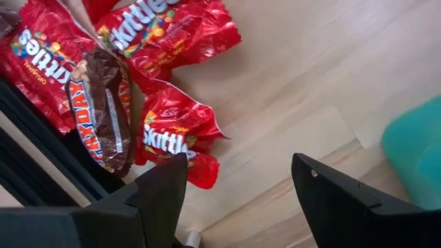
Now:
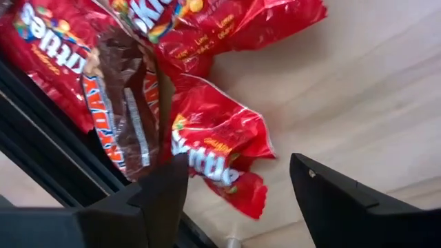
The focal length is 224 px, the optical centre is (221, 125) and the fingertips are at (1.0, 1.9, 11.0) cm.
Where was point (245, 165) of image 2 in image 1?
[199, 147]
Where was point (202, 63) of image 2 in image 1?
[164, 73]
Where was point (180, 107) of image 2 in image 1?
[150, 105]
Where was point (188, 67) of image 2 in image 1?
[153, 76]
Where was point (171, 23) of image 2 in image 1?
[141, 44]
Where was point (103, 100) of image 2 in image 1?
[87, 99]
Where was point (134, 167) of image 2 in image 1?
[109, 154]
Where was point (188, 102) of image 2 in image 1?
[157, 101]
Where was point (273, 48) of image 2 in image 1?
[213, 63]
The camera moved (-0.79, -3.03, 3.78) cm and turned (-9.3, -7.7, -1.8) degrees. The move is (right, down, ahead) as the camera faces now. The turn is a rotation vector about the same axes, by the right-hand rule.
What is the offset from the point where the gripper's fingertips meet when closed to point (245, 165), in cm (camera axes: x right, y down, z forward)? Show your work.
In image 1: (199, 147)
Lens distortion: small
Without the rotation = (199, 147) rotated by (9.3, 7.7, 1.8) degrees = (229, 110)
Shift in y = 110 - 165 = -55 px
Pixels from centre = 110 - 125 = -15 px
Depth = (focal length · move down - pixels from centre · move ahead) / shift = (224 · (-3.03) - (-15) · 3.78) / (-55) = (-678.72 - (-56.7)) / (-55) = -622.02 / (-55) = 11.3 cm
Right of the camera = (x - centre x) · depth / focal length = (245 - 221) · 11.3 / 224 = 1.2 cm
Down from the camera = (y - centre y) · depth / focal length = (165 - 125) · 11.3 / 224 = 2.0 cm
Offset = (right, down, depth) - fingertips = (1.2, 2.0, 11.3) - (1.0, 1.9, 11.0) = (0.2, 0.1, 0.3) cm
Between the fingers? yes
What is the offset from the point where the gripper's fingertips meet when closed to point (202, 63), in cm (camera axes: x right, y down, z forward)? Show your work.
In image 1: (164, 73)
Lens distortion: small
Without the rotation = (164, 73) rotated by (9.3, 7.7, 1.8) degrees = (195, 33)
Shift in y = 33 - 63 = -30 px
Pixels from centre = 33 - 125 = -92 px
Depth = (focal length · move down - pixels from centre · move ahead) / shift = (224 · (-3.03) - (-92) · 3.78) / (-30) = (-678.72 - (-347.76)) / (-30) = -330.96 / (-30) = 11.0 cm
Right of the camera = (x - centre x) · depth / focal length = (202 - 221) · 11.0 / 224 = -0.9 cm
Down from the camera = (y - centre y) · depth / focal length = (63 - 125) · 11.0 / 224 = -3.0 cm
Offset = (right, down, depth) - fingertips = (-0.9, -3.0, 11.0) - (1.0, 1.9, 11.0) = (-1.9, -4.9, 0.0) cm
Between the fingers? no
